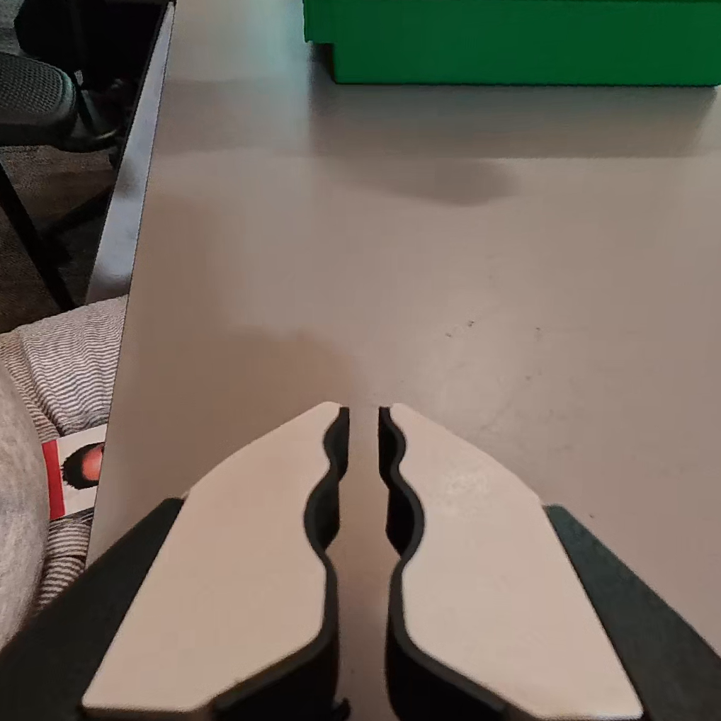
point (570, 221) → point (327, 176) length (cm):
13
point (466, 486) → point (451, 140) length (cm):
31
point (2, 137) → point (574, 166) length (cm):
32
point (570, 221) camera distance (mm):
312
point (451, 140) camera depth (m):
0.36
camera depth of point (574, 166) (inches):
14
